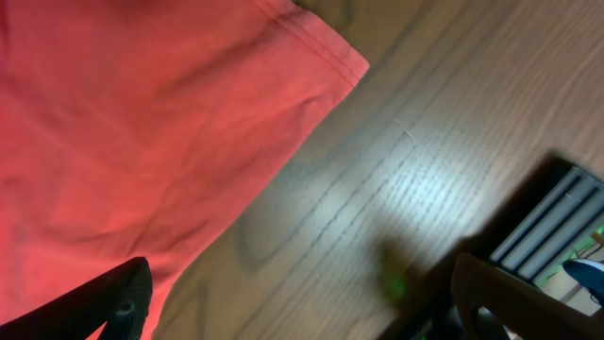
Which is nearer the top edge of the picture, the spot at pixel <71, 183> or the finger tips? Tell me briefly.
The spot at pixel <71, 183> is closer to the top edge than the finger tips.

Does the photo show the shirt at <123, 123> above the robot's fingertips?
Yes.

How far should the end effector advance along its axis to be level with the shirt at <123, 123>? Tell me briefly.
Approximately 16.1 centimeters.

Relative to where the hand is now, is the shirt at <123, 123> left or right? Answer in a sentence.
For the shirt at <123, 123>, it's left.

